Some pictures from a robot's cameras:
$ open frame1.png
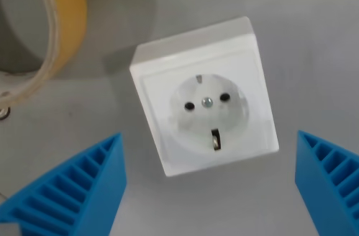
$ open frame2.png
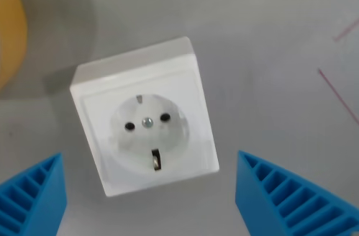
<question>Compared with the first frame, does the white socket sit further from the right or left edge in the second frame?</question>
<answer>Right</answer>
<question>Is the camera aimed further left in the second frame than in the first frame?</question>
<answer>No</answer>
